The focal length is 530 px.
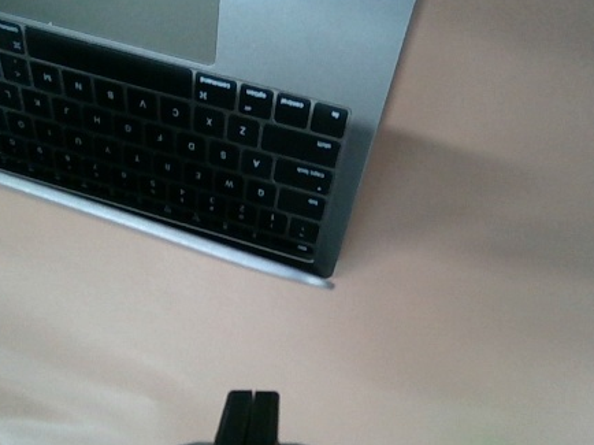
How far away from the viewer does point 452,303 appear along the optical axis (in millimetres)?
329

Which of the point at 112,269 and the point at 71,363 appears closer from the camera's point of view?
the point at 112,269

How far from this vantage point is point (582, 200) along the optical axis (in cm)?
26.7

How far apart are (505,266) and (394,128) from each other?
0.107m

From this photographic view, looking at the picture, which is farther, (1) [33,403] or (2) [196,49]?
(1) [33,403]

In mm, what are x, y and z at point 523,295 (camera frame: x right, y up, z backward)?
(133, -43, -312)

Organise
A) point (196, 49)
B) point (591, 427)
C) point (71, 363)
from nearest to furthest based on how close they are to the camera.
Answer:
point (196, 49), point (591, 427), point (71, 363)

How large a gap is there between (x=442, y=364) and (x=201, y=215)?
0.194 m

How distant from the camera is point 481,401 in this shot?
0.380 meters

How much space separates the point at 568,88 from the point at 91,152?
0.254 metres

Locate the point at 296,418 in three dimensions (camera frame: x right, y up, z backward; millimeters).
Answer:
(-1, -167, -449)

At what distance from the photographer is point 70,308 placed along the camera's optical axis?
42.9cm

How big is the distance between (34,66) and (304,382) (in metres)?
0.288

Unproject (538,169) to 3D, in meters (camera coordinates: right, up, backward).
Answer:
(0.119, 0.026, -0.262)

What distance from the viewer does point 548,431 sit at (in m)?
0.383

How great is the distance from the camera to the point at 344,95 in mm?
253

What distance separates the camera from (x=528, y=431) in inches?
15.29

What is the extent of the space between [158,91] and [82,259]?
17.0cm

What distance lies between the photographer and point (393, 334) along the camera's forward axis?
1.175 ft

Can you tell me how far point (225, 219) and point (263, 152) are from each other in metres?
0.057

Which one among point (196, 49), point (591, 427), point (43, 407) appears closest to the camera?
point (196, 49)

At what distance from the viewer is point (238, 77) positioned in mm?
259

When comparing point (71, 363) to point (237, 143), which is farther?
point (71, 363)
